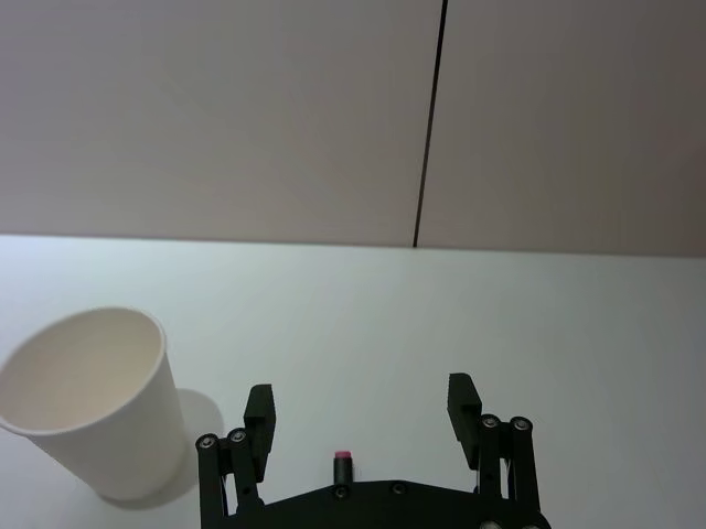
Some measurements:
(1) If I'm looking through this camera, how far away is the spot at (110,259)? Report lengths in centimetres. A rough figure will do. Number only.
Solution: 51
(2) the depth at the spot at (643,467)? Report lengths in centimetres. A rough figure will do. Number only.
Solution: 34
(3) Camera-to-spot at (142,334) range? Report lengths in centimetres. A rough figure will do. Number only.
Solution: 29
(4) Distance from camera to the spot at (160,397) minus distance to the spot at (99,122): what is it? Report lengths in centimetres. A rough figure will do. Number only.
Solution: -17
